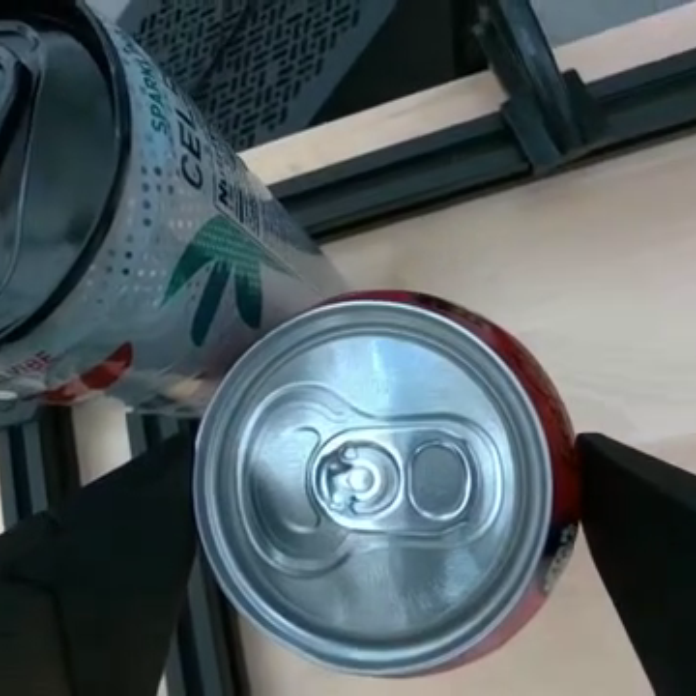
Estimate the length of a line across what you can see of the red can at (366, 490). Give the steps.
Real size ~ 5.0 cm
Endpoints: (197, 524), (550, 454)
Size in pixels = sqrt((550 - 197)**2 + (524 - 454)**2) = 360 px
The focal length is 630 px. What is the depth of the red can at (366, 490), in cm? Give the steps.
Distance from the camera = focal length * real size / size in pixels = 630 * 5.0 / 360 = 8.8 cm
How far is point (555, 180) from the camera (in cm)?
20.2
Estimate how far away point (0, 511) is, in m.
0.238
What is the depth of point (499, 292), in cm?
20.4
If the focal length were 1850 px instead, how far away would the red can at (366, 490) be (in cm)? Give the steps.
Distance from the camera = focal length * real size / size in pixels = 1850 * 5.0 / 360 = 25.7 cm
